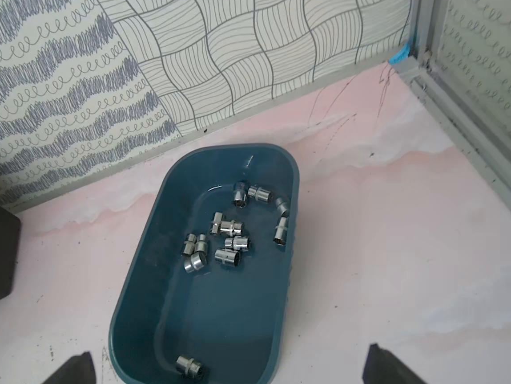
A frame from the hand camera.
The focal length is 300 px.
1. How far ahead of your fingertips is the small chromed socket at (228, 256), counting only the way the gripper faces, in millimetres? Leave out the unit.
216
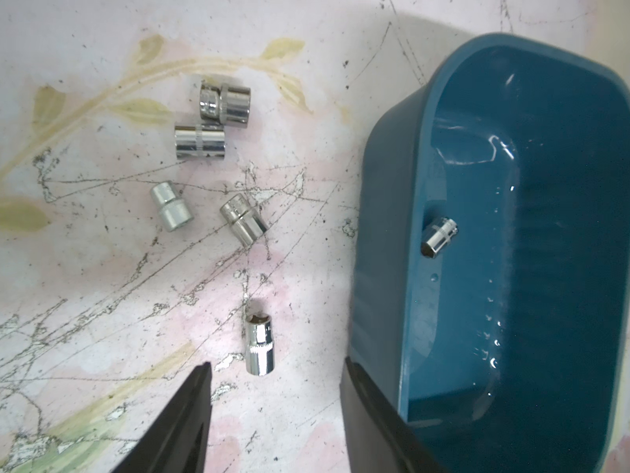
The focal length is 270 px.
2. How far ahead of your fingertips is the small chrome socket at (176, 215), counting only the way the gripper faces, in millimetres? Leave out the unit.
64
